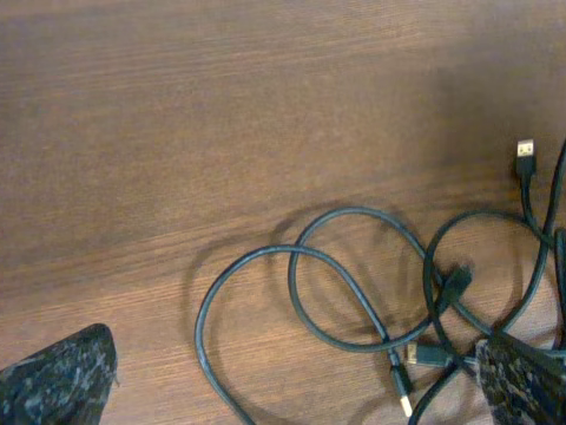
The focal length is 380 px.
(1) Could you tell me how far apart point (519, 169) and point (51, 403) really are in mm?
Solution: The distance from point (519, 169) to point (51, 403) is 338 mm.
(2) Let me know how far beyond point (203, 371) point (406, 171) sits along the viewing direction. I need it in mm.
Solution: Point (406, 171) sits deeper in the scene than point (203, 371), by 49 mm.
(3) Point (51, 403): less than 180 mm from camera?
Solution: Yes.
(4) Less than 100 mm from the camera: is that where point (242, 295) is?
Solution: No.
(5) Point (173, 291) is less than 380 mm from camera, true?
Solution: Yes.
